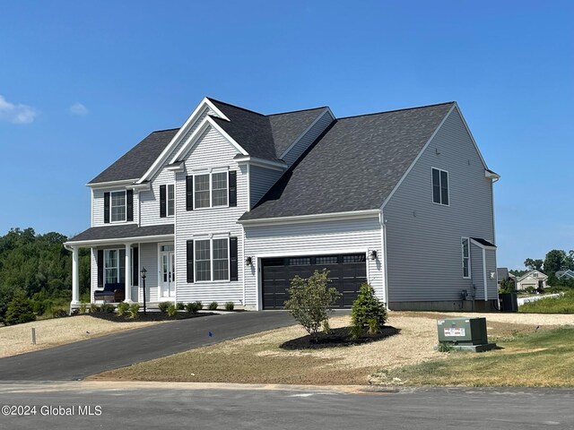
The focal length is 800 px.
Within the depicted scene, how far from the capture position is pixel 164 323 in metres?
30.2

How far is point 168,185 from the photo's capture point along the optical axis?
3950cm

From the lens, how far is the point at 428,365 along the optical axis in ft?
60.5

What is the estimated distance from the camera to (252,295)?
34.5m

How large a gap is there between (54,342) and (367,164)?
49.6 feet

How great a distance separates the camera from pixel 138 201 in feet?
134

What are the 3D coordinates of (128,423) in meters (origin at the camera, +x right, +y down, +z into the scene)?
(-2.39, 3.15, 12.05)

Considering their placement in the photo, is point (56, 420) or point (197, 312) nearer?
point (56, 420)

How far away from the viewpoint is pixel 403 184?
1307 inches

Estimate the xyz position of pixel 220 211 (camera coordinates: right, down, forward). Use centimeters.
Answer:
(-300, -14, 3584)

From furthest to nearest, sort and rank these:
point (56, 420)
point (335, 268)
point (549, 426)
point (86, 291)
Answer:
point (86, 291) → point (335, 268) → point (56, 420) → point (549, 426)

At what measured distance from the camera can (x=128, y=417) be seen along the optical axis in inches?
503

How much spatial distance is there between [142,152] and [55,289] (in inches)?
1110

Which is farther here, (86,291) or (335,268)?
(86,291)

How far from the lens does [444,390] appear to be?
51.8 ft

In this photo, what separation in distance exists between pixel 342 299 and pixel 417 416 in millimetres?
20374

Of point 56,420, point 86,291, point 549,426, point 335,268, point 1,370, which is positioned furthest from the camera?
point 86,291

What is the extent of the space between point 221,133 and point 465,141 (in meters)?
12.0

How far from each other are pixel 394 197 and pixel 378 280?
11.9ft

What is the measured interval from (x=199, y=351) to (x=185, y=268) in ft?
44.2

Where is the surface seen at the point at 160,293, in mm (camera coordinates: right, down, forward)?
(-6154, 3832, 38969)

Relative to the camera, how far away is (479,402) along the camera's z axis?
13.5m

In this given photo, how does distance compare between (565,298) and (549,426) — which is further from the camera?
(565,298)
